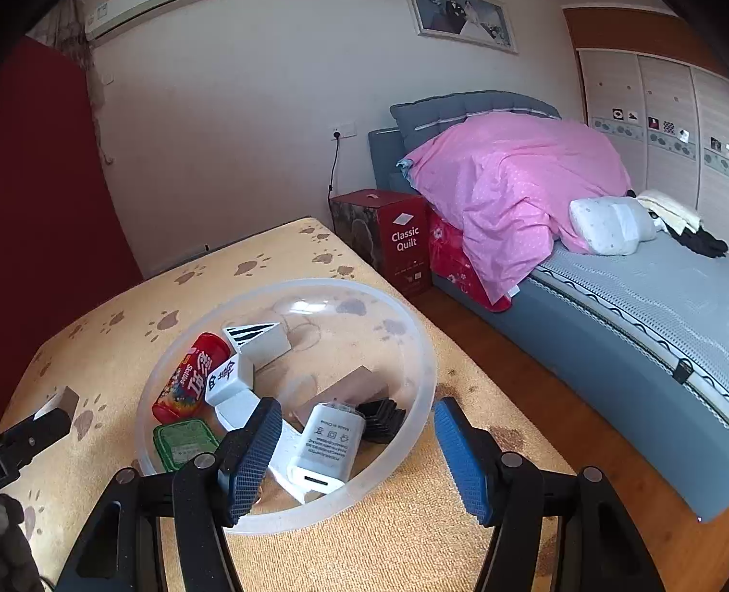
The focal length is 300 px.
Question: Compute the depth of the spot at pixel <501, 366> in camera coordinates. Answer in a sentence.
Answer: It's about 104.1 cm away.

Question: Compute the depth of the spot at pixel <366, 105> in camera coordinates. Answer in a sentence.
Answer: It's about 154.8 cm away.

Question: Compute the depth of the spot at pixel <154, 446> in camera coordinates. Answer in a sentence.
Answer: It's about 14.4 cm away.

